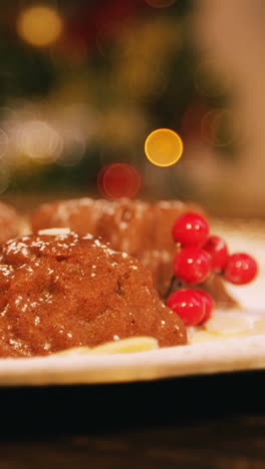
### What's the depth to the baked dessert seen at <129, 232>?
I'd estimate 29.2 centimeters.

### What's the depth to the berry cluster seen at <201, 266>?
I'd estimate 26.4 centimeters.

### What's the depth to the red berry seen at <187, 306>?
I'd estimate 25.8 centimeters.

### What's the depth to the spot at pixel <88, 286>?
I'd estimate 23.8 centimeters.

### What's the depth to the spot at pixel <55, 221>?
I'd estimate 29.8 centimeters.

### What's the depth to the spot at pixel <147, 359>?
I'd estimate 21.5 centimeters.

